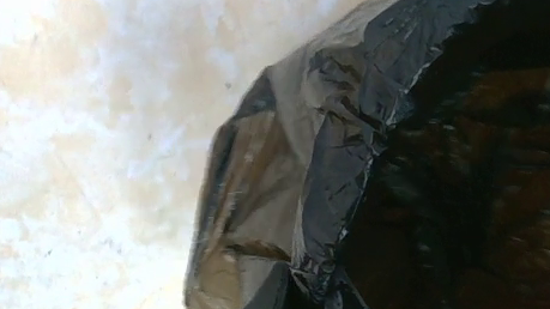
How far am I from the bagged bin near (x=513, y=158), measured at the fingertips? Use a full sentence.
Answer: Measured from the fingertips, the bagged bin is 194 mm away.
